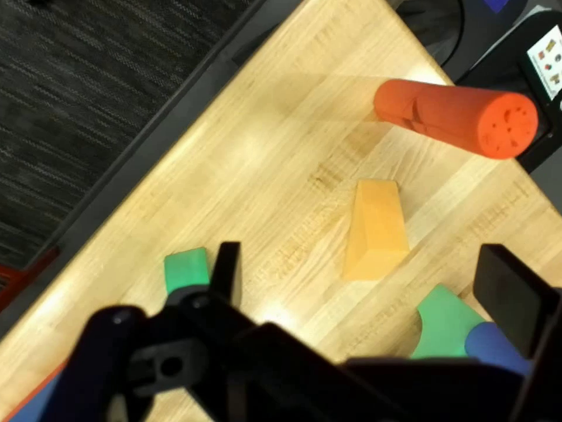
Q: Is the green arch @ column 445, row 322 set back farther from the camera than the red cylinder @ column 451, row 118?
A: yes
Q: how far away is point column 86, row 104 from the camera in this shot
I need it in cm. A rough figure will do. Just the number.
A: 122
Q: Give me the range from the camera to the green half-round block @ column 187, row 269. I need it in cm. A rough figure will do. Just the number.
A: 37
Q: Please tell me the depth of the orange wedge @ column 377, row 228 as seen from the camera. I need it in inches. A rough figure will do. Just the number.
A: 15
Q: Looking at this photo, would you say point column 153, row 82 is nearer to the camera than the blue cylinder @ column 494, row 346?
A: no
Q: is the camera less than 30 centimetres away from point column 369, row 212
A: no
